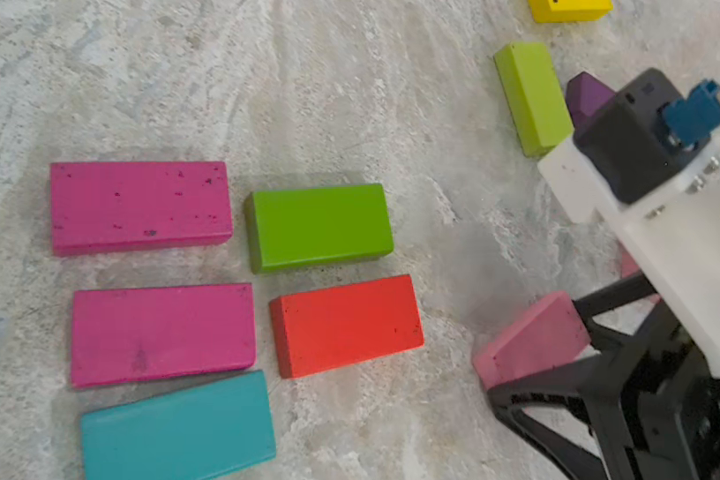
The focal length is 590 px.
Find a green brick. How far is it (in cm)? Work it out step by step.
Location: (318, 224)
Edge pixels: (247, 234), (389, 215)
Apparent span = sqrt((389 - 247)^2 + (234 - 215)^2) = 143 px
True span ≈ 6.2 cm
Depth = focal length * true span / apparent span = 590 * 6.2 / 143 = 25.6 cm
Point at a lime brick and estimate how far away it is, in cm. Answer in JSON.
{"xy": [528, 99], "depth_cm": 32.8}
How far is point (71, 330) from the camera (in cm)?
20.5
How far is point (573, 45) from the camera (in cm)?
38.4
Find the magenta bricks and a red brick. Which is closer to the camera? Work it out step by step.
Magenta bricks: at (138, 206), depth ≈ 21.2 cm
Red brick: at (345, 323), depth ≈ 23.8 cm
Compare the depths: 21.2 < 23.8
Answer: magenta bricks
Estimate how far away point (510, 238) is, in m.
0.312
